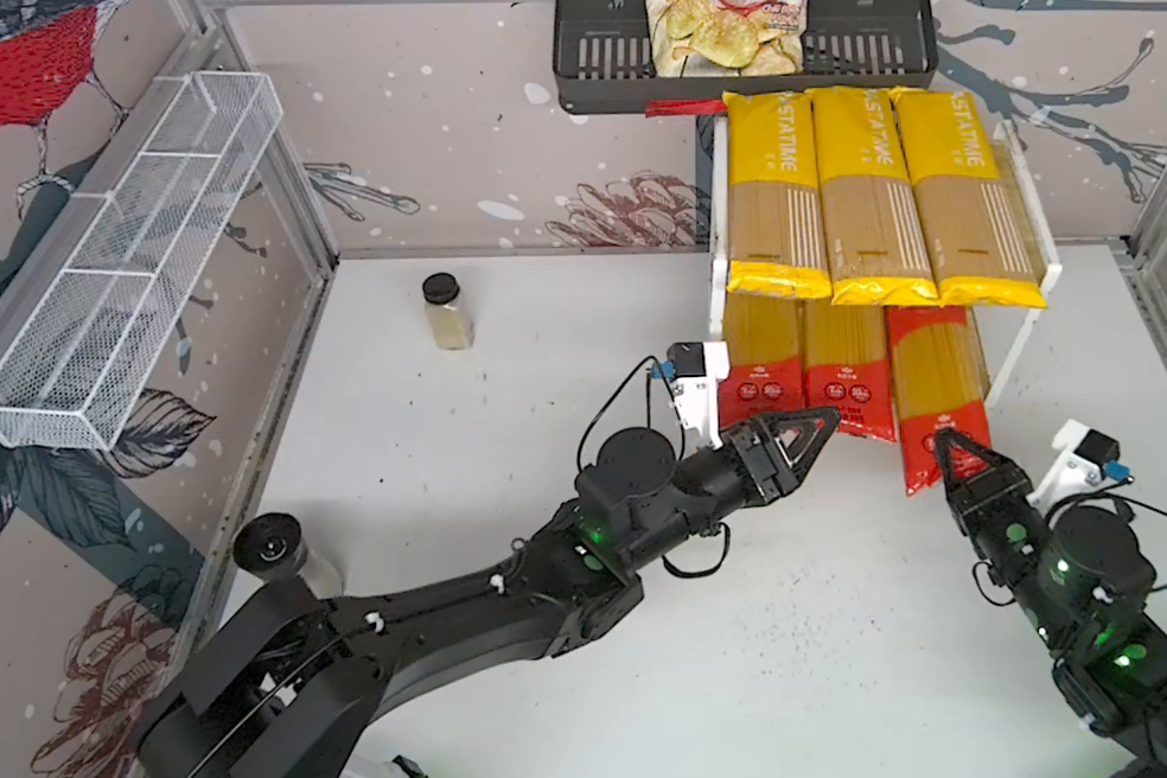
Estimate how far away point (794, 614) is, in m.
0.90
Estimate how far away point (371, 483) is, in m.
1.00
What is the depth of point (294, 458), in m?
1.03
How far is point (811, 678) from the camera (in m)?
0.86
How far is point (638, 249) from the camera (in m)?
1.27
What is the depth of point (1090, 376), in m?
1.10
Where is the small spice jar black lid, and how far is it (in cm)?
(452, 324), 108.9 cm
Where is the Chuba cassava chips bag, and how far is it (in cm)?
(715, 16), 89.0 cm
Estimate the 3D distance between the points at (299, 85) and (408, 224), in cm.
24.0
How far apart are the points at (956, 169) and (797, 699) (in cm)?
53.6
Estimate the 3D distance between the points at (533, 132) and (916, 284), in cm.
60.5
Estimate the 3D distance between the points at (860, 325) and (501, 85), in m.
0.55
